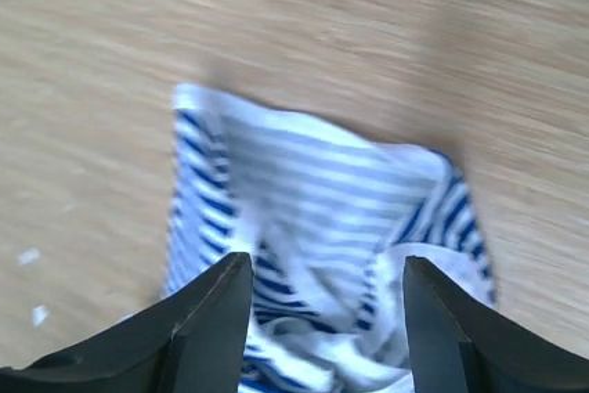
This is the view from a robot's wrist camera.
Would moving right or moving left take the gripper toward the small white scrap at [38, 314]? left
Judging by the image, which way, down or up, should the small white scrap at [38, 314] go to reach the cloth at [329, 208]? up
To bring the cloth at [329, 208] to the small white scrap at [38, 314], should the robot move it toward the left or the right side of the image? left
